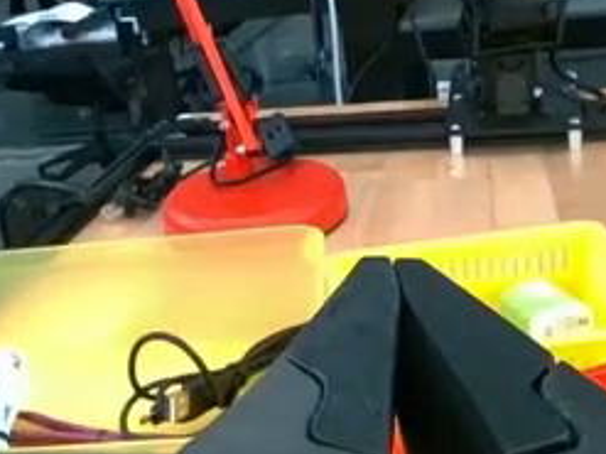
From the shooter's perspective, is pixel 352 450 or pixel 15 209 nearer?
pixel 352 450

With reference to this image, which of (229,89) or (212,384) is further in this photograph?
(229,89)

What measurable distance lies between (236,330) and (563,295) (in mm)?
182

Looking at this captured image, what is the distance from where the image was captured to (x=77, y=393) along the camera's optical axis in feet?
1.444

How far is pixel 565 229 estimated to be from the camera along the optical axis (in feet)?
1.431

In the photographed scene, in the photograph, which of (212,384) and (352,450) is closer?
(352,450)

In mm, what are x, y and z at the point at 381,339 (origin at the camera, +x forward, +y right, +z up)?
(79, 8, -11)

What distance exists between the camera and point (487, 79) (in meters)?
0.730

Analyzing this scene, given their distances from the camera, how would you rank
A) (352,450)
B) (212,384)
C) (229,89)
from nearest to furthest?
1. (352,450)
2. (212,384)
3. (229,89)

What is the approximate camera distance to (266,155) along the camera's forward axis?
675 mm

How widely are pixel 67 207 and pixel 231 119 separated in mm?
162

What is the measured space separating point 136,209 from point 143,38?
56.4 cm

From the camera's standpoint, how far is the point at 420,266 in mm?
101

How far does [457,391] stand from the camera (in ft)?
0.245

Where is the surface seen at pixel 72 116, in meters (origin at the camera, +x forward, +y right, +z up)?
(3.591, -1.048, 0.506)

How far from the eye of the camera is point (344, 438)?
0.061 meters

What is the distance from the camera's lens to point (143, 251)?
0.462m

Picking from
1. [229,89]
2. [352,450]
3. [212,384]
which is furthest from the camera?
[229,89]

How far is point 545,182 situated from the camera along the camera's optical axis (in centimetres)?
63.9

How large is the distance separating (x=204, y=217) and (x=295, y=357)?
0.518m

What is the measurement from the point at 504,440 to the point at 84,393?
40.5 centimetres

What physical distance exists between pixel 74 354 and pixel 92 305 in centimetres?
3.1

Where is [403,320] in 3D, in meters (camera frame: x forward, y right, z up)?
(0.087, 0.011, -0.010)
